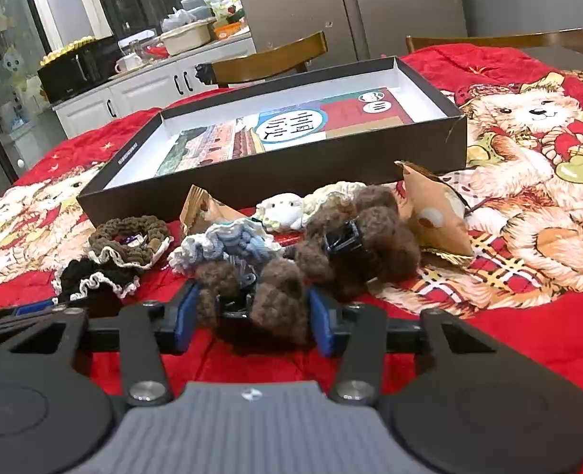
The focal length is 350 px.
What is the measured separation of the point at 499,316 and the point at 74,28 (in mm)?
2692

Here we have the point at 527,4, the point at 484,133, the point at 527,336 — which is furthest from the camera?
the point at 527,4

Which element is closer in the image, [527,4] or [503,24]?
[527,4]

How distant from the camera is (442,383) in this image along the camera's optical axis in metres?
0.060

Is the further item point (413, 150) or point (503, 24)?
point (503, 24)

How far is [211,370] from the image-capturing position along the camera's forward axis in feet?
0.517

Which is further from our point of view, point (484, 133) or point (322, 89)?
point (322, 89)

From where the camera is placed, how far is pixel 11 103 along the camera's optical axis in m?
1.643

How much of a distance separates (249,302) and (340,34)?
140.3cm

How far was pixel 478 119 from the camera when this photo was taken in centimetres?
29.2

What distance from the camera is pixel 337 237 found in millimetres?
159

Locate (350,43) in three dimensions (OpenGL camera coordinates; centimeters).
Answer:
(25.7, 76.8, -126.6)

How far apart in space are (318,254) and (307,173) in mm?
101

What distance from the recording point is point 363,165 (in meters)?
0.240

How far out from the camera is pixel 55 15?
170.1 centimetres

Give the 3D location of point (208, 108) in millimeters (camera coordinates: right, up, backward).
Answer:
(-105, 165, -429)

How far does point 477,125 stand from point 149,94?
6.114 feet

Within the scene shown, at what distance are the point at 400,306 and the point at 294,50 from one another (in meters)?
1.073

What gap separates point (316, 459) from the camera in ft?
0.146

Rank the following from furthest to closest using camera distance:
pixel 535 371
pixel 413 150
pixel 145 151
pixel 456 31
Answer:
pixel 456 31 > pixel 145 151 > pixel 413 150 > pixel 535 371

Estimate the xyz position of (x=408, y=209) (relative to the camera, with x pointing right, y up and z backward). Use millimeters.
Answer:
(61, 13, -176)

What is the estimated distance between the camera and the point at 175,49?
166.4 cm

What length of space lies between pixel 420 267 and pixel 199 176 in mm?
164
